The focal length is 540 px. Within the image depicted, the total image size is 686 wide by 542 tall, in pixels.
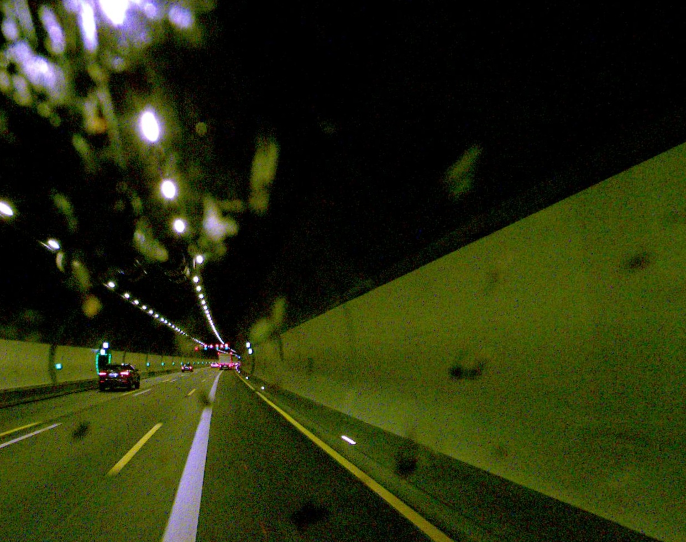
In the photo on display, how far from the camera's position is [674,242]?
5116 millimetres

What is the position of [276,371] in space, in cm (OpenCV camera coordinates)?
(-432, 625, 3381)

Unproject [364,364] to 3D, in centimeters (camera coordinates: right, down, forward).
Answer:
(45, 234, 1384)

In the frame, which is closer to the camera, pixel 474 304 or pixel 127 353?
pixel 474 304

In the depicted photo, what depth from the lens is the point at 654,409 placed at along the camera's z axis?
5146 millimetres

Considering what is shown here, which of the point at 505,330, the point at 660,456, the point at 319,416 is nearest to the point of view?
the point at 660,456

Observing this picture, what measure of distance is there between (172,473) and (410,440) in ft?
14.1

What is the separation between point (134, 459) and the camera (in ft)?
26.1

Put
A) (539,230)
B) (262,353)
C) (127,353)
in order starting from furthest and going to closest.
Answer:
1. (127,353)
2. (262,353)
3. (539,230)

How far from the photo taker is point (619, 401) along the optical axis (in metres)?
5.52

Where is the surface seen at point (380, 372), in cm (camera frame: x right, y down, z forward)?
(76, 225, 1243)

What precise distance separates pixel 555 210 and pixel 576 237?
387 millimetres

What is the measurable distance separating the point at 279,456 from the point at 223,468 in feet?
4.16

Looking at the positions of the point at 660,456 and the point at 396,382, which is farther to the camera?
the point at 396,382

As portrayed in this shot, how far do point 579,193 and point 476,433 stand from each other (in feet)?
11.0

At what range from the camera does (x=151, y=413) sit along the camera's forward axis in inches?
609

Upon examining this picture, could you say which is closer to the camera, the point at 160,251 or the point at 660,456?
the point at 660,456

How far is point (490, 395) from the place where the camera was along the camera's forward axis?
7.71 meters

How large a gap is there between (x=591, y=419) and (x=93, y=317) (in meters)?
44.0

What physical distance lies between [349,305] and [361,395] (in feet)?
8.35

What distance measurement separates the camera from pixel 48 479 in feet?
20.9

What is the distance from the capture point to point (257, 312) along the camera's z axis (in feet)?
116

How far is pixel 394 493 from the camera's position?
629 cm
